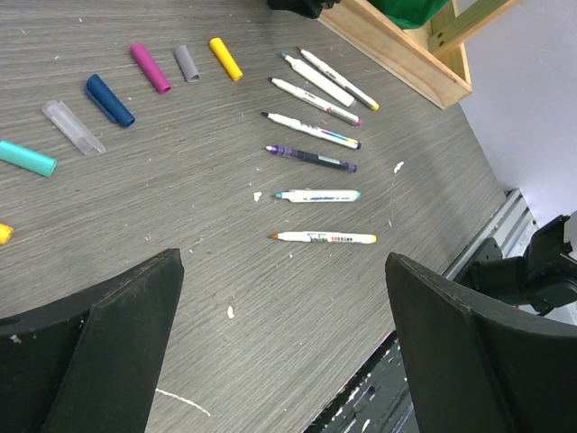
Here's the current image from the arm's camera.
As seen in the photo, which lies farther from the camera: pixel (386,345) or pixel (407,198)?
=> pixel (407,198)
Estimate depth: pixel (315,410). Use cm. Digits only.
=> 29.8
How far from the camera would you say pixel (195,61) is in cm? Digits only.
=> 32.8
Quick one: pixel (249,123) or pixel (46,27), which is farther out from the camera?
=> pixel (249,123)
